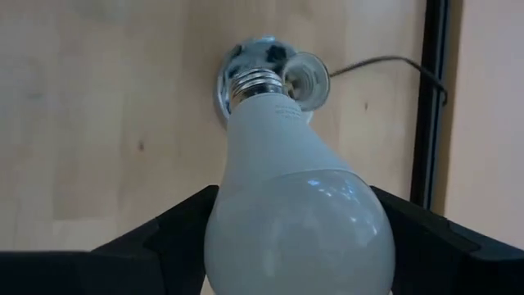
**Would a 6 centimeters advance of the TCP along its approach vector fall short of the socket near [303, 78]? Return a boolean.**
True

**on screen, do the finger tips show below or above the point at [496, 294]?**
Above

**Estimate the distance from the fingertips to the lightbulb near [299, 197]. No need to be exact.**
4 centimeters

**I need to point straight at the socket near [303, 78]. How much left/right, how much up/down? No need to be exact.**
Right by 2 centimeters / up by 4 centimeters

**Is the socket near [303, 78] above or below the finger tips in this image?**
Above

